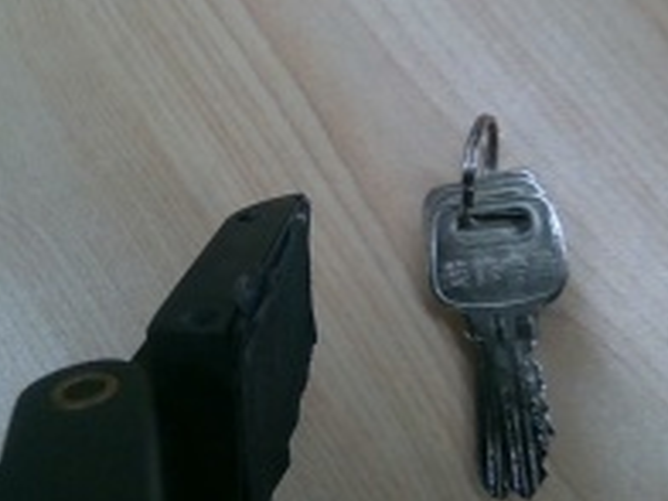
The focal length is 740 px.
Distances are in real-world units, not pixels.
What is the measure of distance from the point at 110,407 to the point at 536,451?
0.083 m

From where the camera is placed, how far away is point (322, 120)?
14.7cm

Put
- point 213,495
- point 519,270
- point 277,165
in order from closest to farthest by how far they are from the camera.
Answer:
point 213,495 < point 519,270 < point 277,165

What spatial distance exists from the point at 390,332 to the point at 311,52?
0.190 ft

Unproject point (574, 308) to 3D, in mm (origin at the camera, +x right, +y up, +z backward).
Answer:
(46, -11, -136)

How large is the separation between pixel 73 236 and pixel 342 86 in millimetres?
59

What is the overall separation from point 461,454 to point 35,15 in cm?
12.2

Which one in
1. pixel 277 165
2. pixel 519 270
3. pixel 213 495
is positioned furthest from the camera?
pixel 277 165

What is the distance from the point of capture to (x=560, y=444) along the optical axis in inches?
5.25

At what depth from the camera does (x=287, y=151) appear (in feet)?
0.482

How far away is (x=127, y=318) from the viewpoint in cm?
14.6

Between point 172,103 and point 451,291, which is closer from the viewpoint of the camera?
point 451,291

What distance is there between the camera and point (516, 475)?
128 millimetres

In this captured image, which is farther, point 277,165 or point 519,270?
point 277,165

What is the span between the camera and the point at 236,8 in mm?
152

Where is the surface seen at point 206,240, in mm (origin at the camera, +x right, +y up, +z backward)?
(-24, 2, -146)

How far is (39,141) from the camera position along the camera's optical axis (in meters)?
0.153

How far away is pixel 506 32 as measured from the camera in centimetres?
14.5

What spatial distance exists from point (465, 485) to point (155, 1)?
0.371 feet

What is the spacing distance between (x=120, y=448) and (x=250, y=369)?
15mm

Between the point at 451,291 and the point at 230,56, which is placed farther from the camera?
the point at 230,56

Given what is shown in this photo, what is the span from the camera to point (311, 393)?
0.140 metres

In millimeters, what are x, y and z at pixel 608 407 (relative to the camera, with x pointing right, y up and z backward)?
(51, -29, -133)
